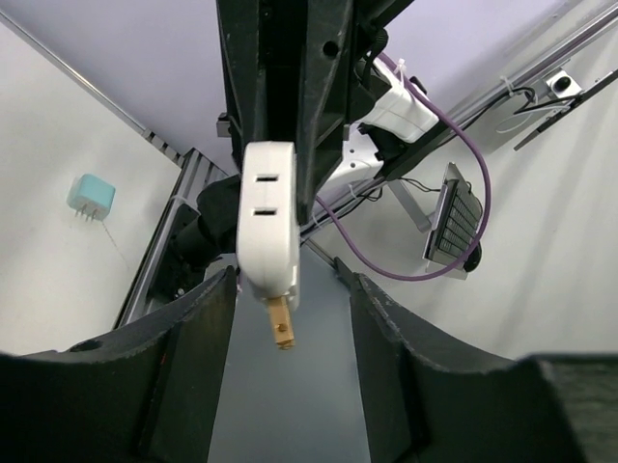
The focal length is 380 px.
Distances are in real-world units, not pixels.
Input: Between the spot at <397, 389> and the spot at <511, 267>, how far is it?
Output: approximately 124.5 cm
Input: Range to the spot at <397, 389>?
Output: approximately 7.0 cm
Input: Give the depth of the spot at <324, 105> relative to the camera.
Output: approximately 18.1 cm
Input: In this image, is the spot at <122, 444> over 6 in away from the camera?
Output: no
